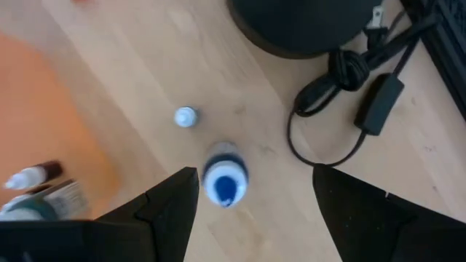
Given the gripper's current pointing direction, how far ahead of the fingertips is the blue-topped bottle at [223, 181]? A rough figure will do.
42 mm

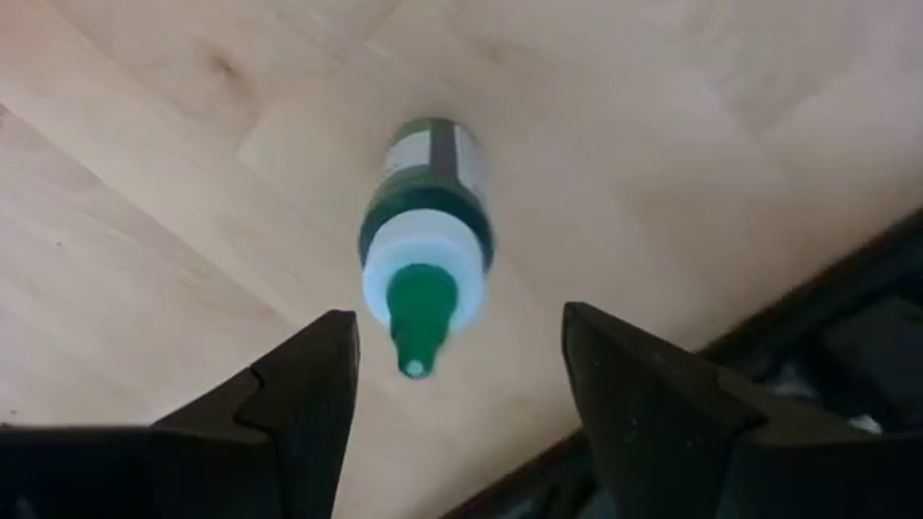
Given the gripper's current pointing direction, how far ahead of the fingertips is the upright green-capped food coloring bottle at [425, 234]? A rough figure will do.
25 mm

